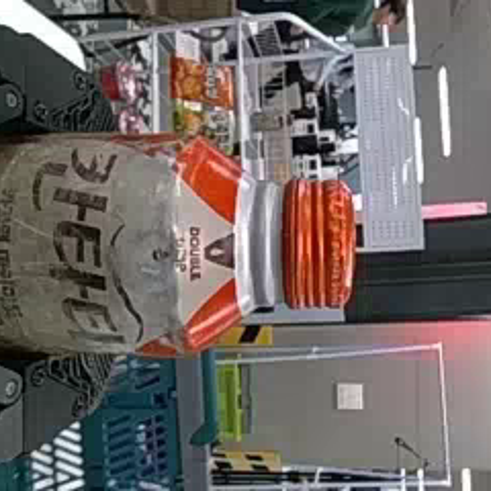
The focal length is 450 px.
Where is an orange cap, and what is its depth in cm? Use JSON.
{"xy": [316, 201], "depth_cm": 12.8}
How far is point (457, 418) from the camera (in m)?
2.090
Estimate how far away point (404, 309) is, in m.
1.503
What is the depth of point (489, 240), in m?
1.445
